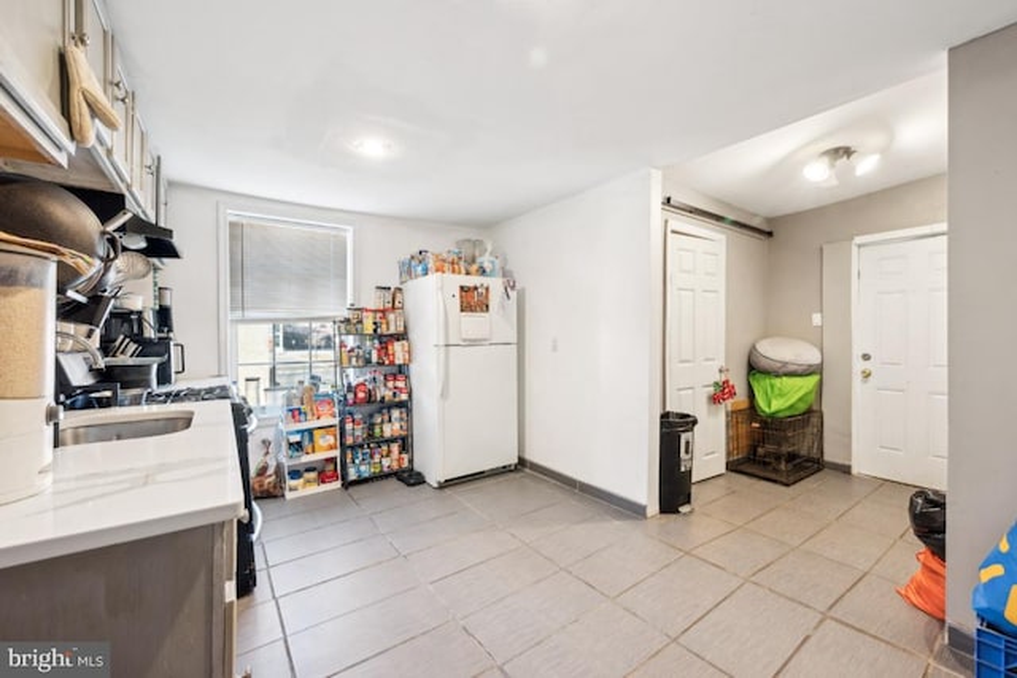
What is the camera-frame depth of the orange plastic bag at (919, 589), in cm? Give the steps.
Edge pixels: (926, 548), (926, 615)
True size across the line of sight: about 29.8 cm
Apparent size = 615 - 548 = 67 px
Focal length: about 430 px
Depth = focal length * true size / apparent size = 430 * 29.8 / 67 = 191.3 cm
